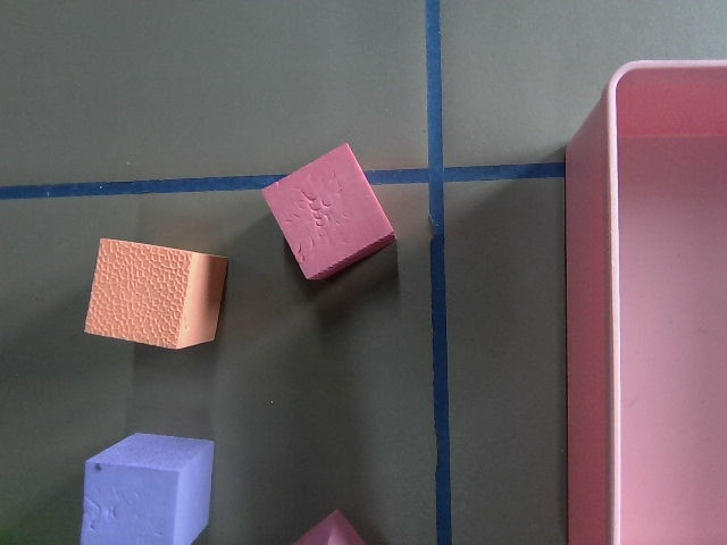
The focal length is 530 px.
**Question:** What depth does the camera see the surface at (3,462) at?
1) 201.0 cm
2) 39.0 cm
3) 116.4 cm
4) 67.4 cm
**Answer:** 2

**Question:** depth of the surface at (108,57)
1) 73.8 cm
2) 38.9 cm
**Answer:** 2

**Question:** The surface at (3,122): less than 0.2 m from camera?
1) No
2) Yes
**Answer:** 1

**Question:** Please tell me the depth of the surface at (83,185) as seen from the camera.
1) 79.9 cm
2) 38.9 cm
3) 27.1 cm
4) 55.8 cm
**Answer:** 2

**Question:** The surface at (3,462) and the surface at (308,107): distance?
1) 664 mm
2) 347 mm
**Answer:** 2

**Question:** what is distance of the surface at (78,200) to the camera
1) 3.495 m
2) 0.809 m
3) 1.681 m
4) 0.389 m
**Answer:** 4

